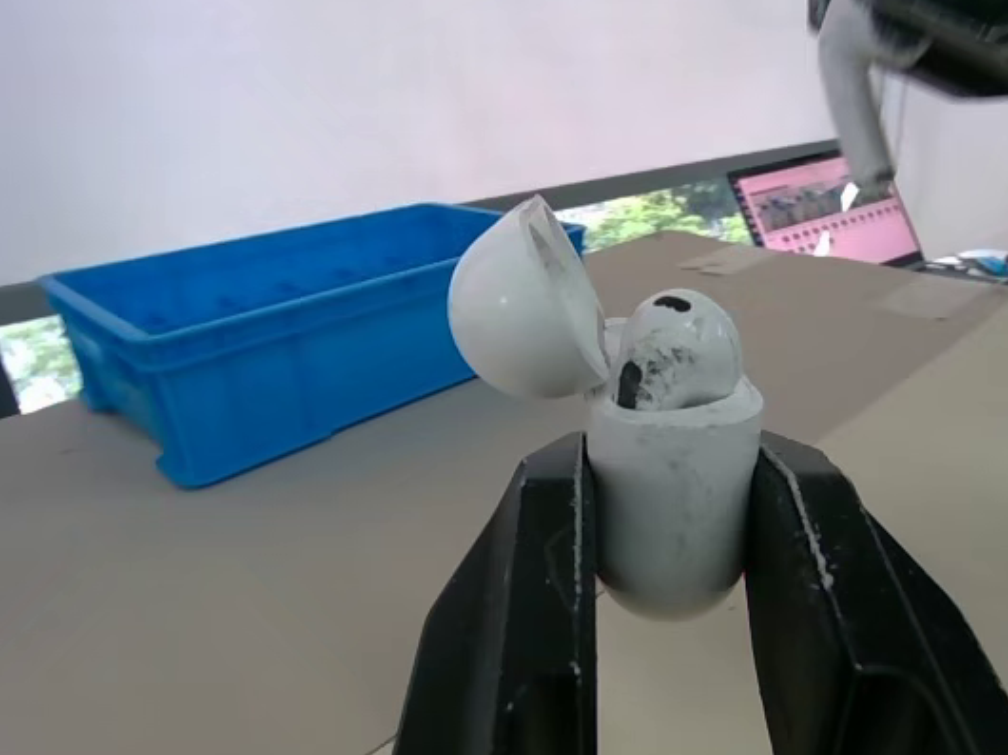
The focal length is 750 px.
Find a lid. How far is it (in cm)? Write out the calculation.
Position in the image: (525, 318)
Endpoints: (484, 234), (564, 394)
Apparent size = √((564 − 484)² + (394 − 234)²) = 179 px
True size ≈ 2.0 cm
Depth = focal length × true size ÷ apparent size = 750 × 2.0 ÷ 179 = 8.4 cm
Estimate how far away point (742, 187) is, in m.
1.02
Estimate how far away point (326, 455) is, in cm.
43.6
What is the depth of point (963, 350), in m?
0.49
